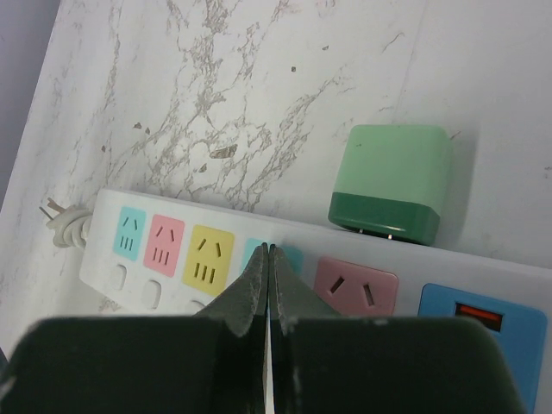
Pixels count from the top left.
Between the point at (170, 189) and the point at (307, 297), which is further from where the shot was taken?
the point at (170, 189)

Find the depth of the point at (304, 95).
roughly 199 millimeters

Estimate the depth separation of the point at (109, 312) relative to the point at (503, 235).
roughly 159 millimeters

Could you estimate how far the point at (131, 150) is from the camera?
roughly 311 millimeters

Taking depth into account, what's the distance between the point at (304, 95) and the point at (131, 150)?
roughly 188 millimeters

For the log: distance between the point at (307, 297) and the point at (170, 189)?
roughly 199 millimeters

Compute the depth of the point at (417, 141) in camera coordinates.
roughly 129 millimeters

